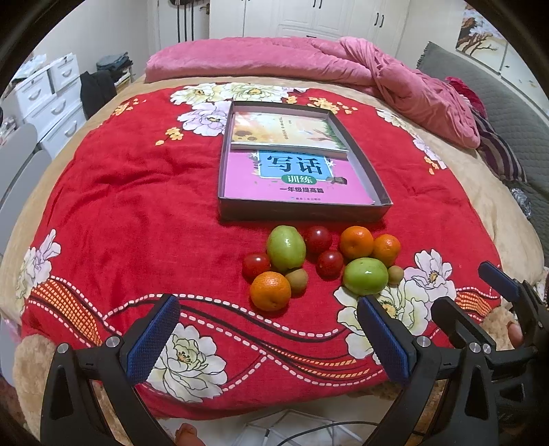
distance camera the shallow dark box at (302, 209)
About 24.3 centimetres.
The red floral blanket at (137, 192) and the shallow dark box at (302, 209): distance?
About 23.0 centimetres.
distance from the surface at (148, 108) to the surface at (194, 320)?
About 50.4 centimetres.
Which is nearer to us in this shot, the red floral blanket at (137, 192) or the surface at (281, 59)?
The red floral blanket at (137, 192).
Could you estimate how far the surface at (306, 265) is from the camera?
About 23.4 centimetres.
how far away is the surface at (380, 263) from the surface at (306, 265)
About 8.5 centimetres.
please estimate depth for the surface at (380, 263)
About 21.3 centimetres.
How much farther away does the surface at (148, 108) sit than the surface at (332, 185)?
About 9.0 centimetres.
